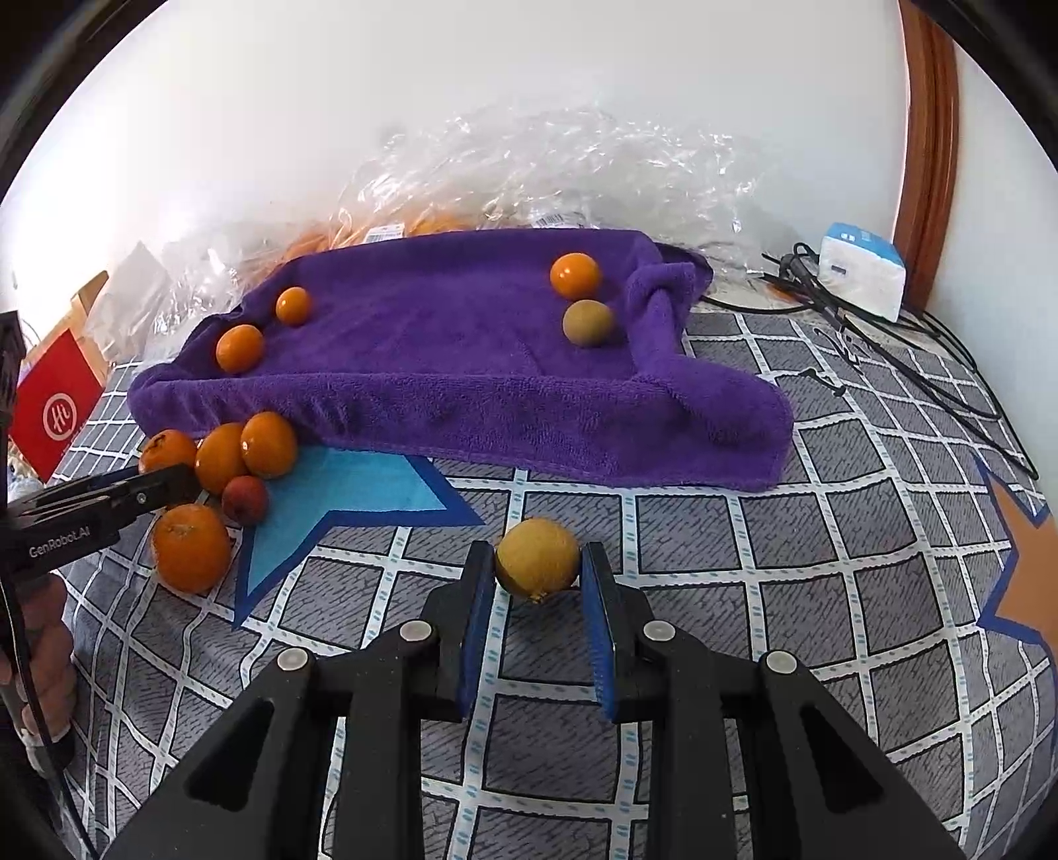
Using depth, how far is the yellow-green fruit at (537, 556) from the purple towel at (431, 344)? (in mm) 162 millimetres or so.
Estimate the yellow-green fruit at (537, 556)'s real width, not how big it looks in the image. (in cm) Around 2.4 centimetres, I'd say.
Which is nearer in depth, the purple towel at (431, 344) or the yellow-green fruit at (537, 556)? It's the yellow-green fruit.
